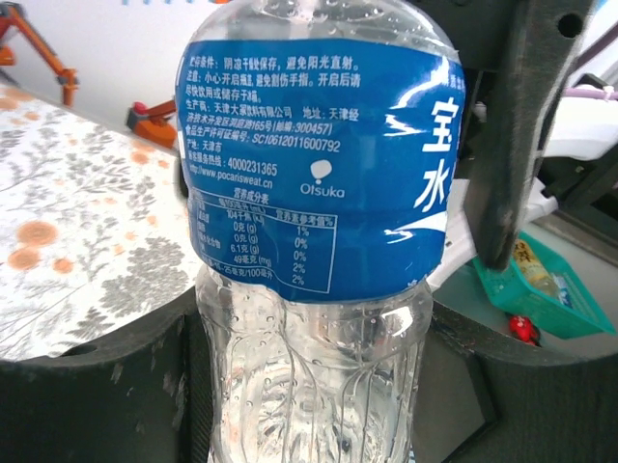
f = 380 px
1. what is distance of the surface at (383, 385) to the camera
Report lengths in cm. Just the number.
10
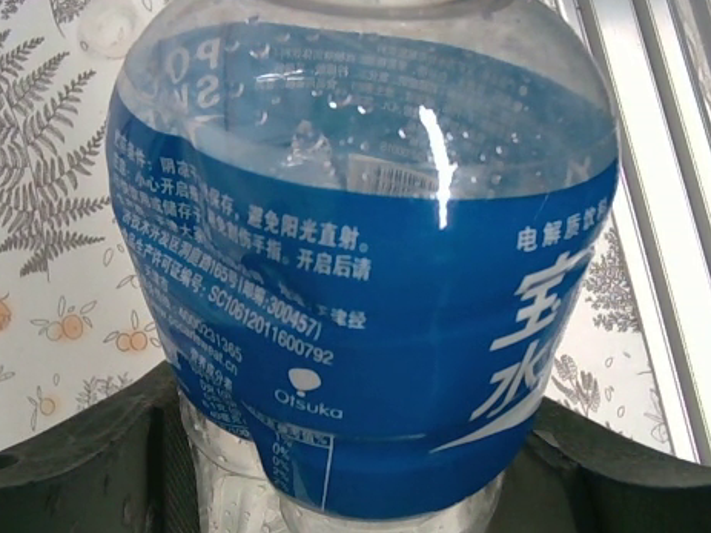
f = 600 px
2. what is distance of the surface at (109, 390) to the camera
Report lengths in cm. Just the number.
31
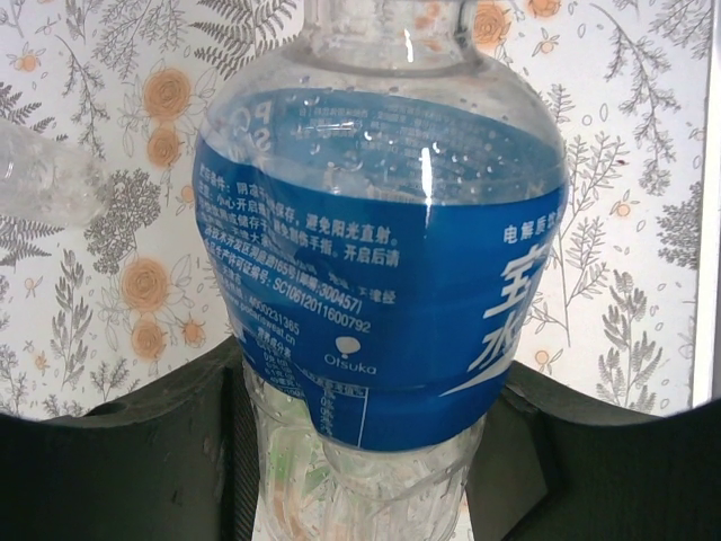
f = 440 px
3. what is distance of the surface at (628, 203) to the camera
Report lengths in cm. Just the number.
28
